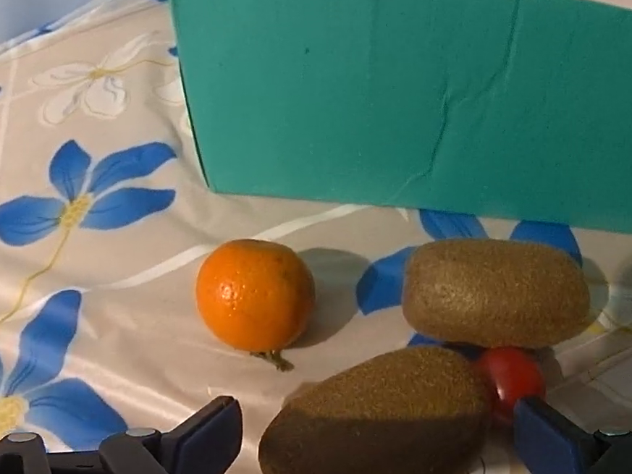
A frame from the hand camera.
If a scanner swept across the photo starting from its left edge, which would it reach first, the small red tomato at pixel 512,375 or the orange at pixel 256,293?
=> The orange
Suppose the orange at pixel 256,293 slid a tiny bit left within the picture. Would its on-screen distance from the small red tomato at pixel 512,375 grow?
=> Yes
From which side should air be blown at the green box at pixel 483,114 to move it toward the photo's middle, left or right?
=> Right
For someone standing in front of the camera and facing it, is the green box at pixel 483,114 to their right or left?
=> Left
